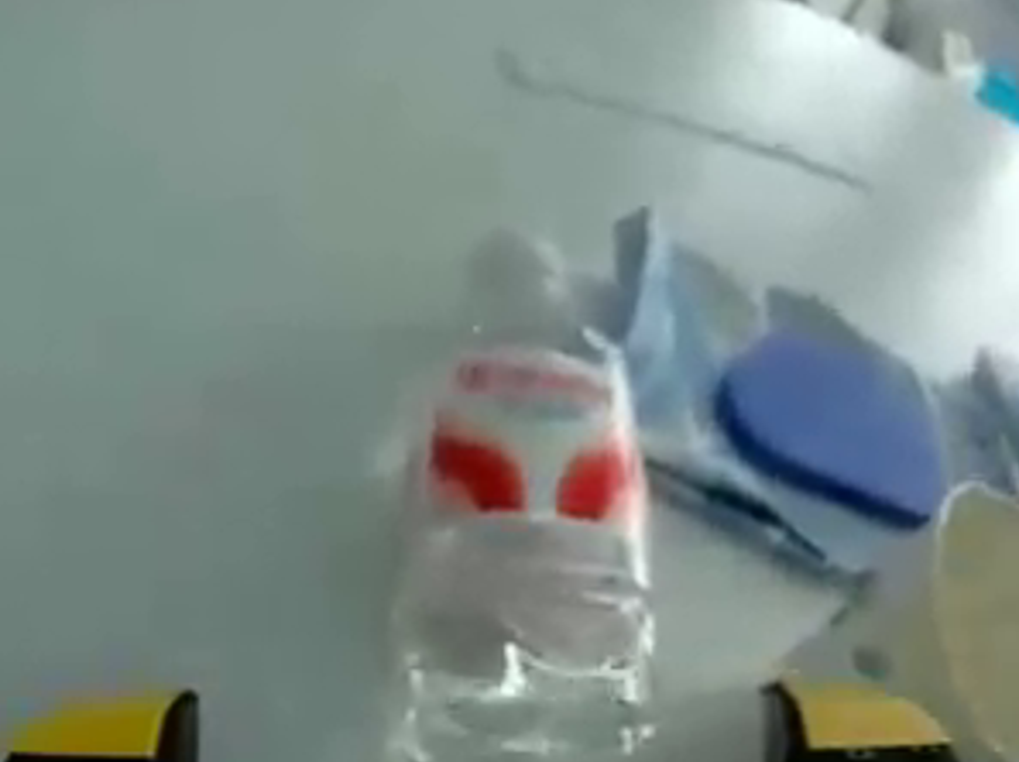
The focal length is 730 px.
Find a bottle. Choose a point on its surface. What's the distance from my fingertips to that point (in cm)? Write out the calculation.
Where the fingertips would meet: pixel (447, 669), depth ≈ 12.4 cm
Bottle: pixel (523, 581), depth ≈ 13.3 cm
Forward = object depth − fingertip depth = 13.3 − 12.4 = 0.9 cm
Right of the fingertips ≈ 1.4 cm
Down from the fingertips ≈ -1.4 cm
Distance = √(forward² + right² + down²) = √(0.9² + 1.4² + (-1.4)²) = 2.2 cm
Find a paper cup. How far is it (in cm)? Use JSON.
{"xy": [989, 588], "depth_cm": 13.6}
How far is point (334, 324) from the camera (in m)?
0.236
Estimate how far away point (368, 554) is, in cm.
18.6
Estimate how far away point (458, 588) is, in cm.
13.4
